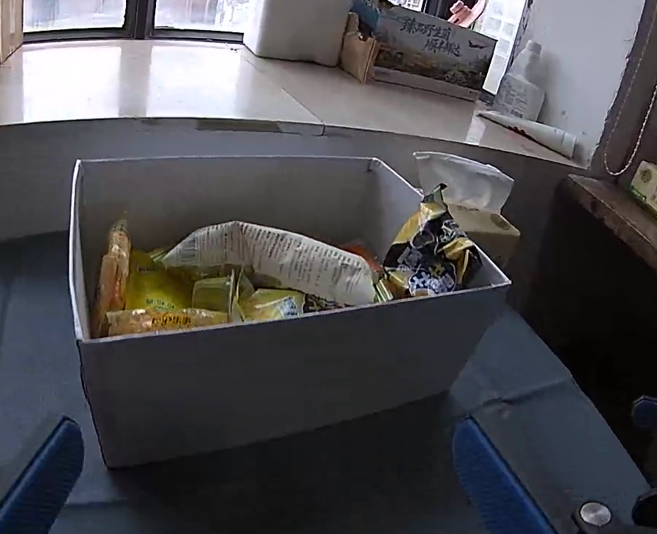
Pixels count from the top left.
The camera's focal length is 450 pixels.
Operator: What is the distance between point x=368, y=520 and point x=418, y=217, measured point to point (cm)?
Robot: Approximately 22.7 cm.
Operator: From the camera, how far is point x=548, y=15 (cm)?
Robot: That's 73.9 cm.
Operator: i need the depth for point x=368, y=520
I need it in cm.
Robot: Approximately 26.2 cm.
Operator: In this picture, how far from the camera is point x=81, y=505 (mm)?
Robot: About 215 mm from the camera.
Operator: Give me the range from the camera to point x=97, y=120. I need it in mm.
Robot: It's 374 mm away.
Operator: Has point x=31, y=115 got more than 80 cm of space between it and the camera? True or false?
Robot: False.
